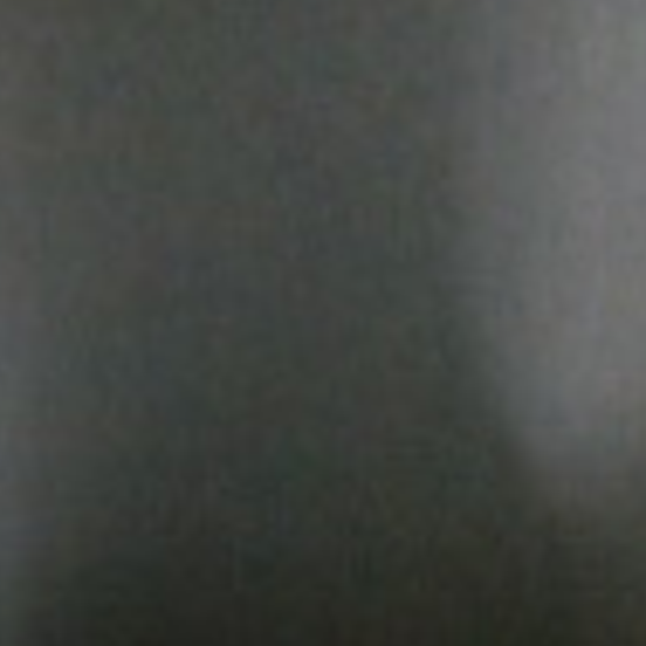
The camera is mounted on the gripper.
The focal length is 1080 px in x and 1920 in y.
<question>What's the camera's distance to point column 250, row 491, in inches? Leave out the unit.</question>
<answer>3.3</answer>
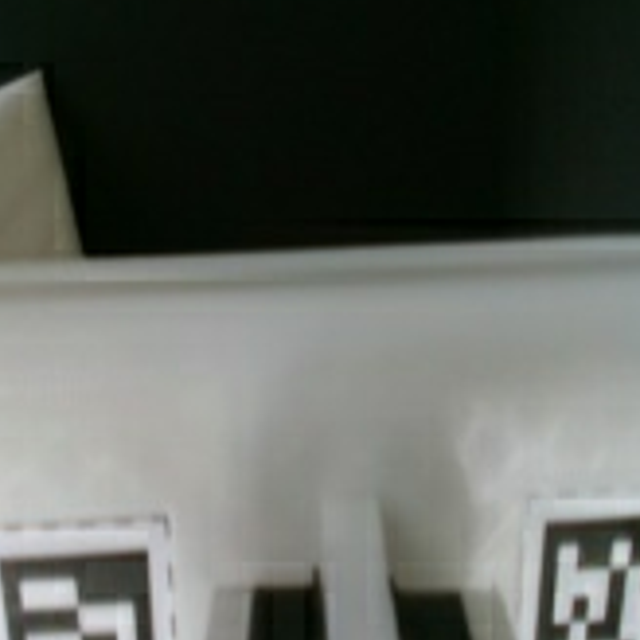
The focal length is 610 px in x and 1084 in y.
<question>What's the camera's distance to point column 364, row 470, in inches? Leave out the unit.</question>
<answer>4.2</answer>
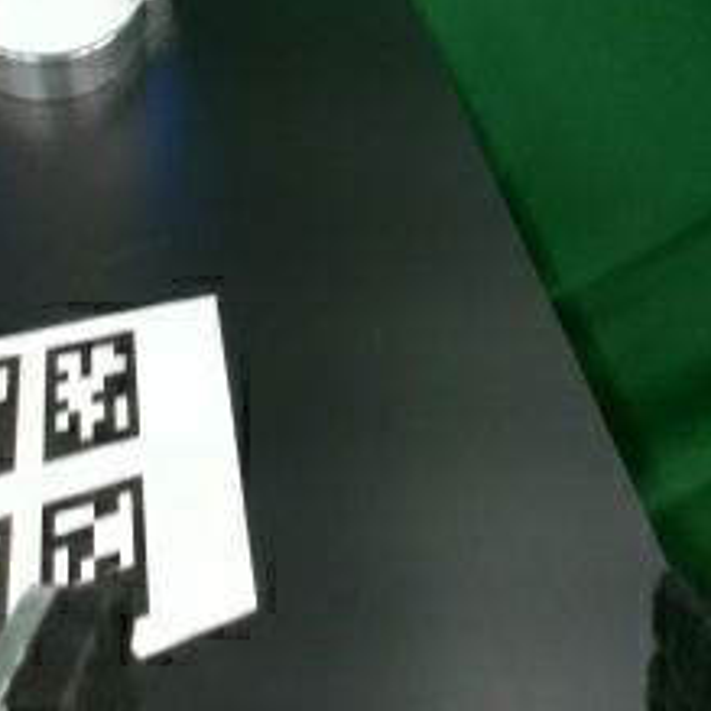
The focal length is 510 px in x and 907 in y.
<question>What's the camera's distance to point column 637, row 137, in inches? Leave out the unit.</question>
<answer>24.0</answer>
